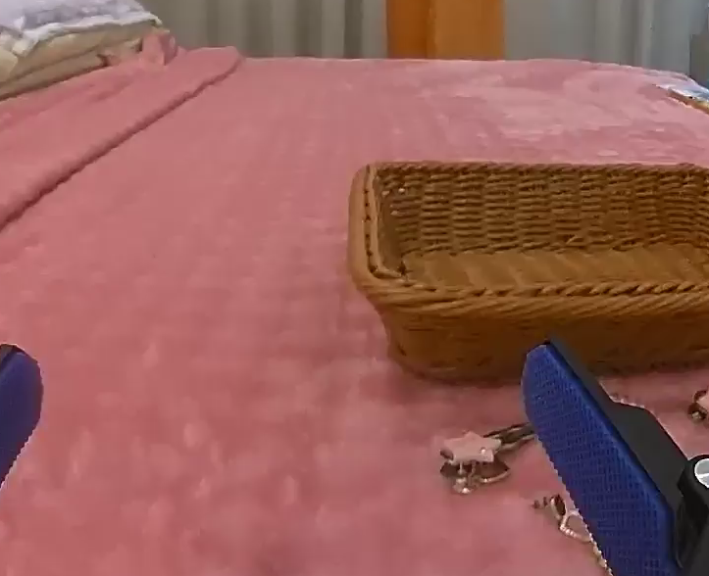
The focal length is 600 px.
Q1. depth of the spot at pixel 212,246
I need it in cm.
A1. 42.6 cm.

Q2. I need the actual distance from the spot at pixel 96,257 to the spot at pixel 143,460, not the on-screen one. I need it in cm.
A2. 21.7 cm.

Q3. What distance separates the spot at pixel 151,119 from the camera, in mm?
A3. 773 mm.

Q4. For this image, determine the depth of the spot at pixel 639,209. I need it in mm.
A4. 403 mm.

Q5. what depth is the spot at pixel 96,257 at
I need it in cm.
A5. 40.3 cm.

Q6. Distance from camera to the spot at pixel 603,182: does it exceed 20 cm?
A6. Yes.

